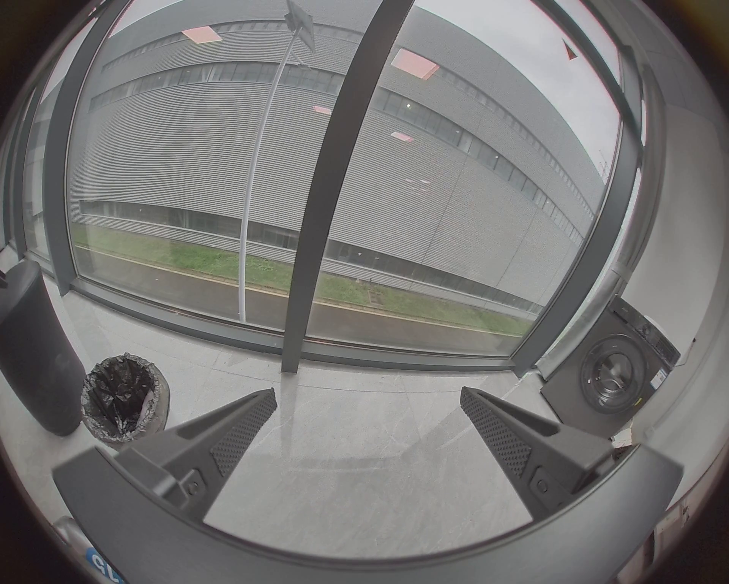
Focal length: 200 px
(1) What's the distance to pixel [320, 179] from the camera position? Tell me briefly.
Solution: Close to 38.7 cm.
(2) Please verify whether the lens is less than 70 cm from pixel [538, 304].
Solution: No
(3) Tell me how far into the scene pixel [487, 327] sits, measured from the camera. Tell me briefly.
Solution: About 94.9 cm.
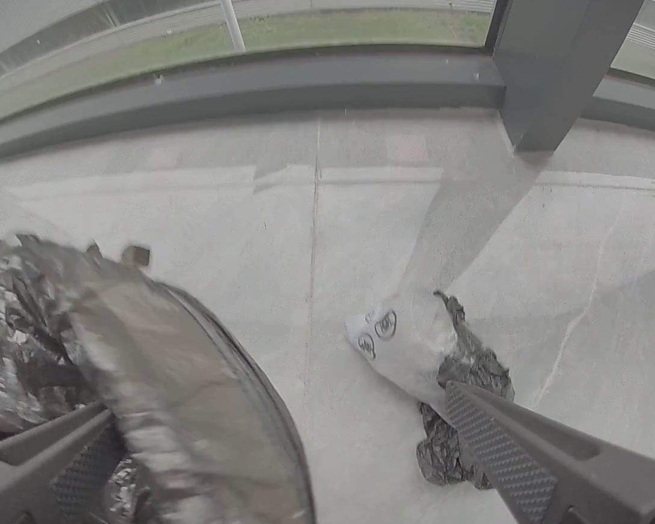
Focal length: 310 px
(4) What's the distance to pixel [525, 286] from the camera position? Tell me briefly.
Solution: Close to 30.4 cm.
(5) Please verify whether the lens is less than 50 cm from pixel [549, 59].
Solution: Yes
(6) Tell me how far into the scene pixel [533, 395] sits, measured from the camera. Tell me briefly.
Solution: About 26.6 cm.
